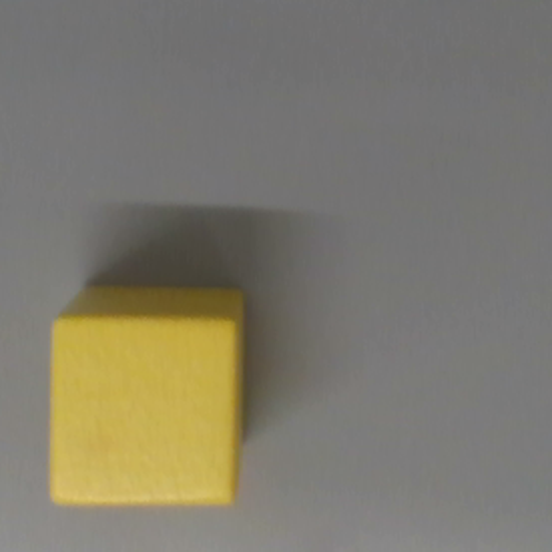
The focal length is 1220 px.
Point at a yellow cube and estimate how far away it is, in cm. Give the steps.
Position in the image: (147, 358)
Opposite edges: (146, 288), (146, 502)
Size in pixels = 502 - 288 = 214 px
Actual size ~ 5.4 cm
Depth = focal length * actual size / size in pixels = 1220 * 5.4 / 214 = 30.8 cm
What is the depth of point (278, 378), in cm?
32.8
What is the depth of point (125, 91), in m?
0.32
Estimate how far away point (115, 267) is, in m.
0.33
